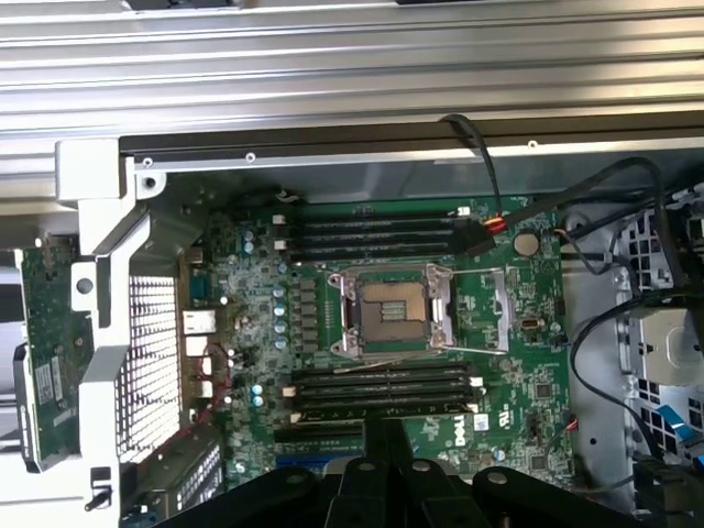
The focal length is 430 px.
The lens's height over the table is 14.6 inches.
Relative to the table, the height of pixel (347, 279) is 0.7 inches.
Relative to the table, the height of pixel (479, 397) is 0.9 inches.
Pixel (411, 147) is 6.5 inches above the table.
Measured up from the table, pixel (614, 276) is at 0.0 inches.
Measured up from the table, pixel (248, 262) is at 0.6 inches.
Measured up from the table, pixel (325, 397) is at 0.9 inches.
